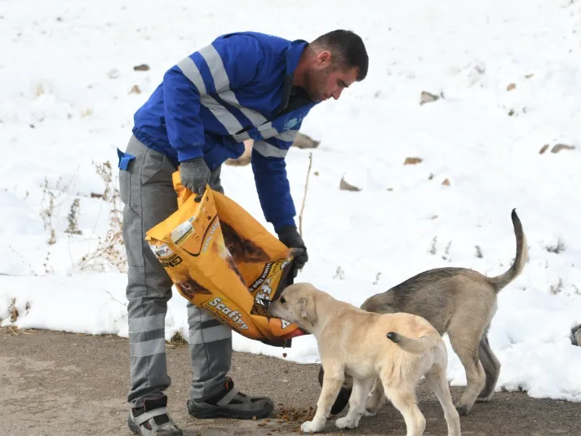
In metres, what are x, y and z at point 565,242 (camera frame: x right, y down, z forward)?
(3.05, 0.27, 8.95)

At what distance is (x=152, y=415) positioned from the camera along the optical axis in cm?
435

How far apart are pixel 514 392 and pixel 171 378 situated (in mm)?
2259

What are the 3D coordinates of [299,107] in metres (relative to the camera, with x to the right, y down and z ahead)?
(0.05, -0.62, 4.57)

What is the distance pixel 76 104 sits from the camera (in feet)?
59.3

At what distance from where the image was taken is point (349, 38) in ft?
14.0

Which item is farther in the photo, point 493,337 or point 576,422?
point 493,337

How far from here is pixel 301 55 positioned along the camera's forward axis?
172 inches

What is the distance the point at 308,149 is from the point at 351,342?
9.37m

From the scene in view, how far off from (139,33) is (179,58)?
14.7 feet

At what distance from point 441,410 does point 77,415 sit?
2161 mm

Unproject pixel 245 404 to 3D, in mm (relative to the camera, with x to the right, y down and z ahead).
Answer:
(-266, 1096, 4797)

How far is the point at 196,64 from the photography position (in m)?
4.23

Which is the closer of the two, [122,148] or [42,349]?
[42,349]

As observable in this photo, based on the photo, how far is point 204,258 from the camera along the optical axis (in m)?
4.27

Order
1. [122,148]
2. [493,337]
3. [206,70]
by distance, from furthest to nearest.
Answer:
[122,148] > [493,337] > [206,70]

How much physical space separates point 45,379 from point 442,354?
2781 mm

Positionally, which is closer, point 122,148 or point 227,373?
point 227,373

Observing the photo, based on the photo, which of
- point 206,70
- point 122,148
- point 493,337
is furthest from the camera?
point 122,148

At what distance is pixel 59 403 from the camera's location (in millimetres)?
5023

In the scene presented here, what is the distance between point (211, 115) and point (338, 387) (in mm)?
1634

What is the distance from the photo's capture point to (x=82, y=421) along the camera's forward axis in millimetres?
4721

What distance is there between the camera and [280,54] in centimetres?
438
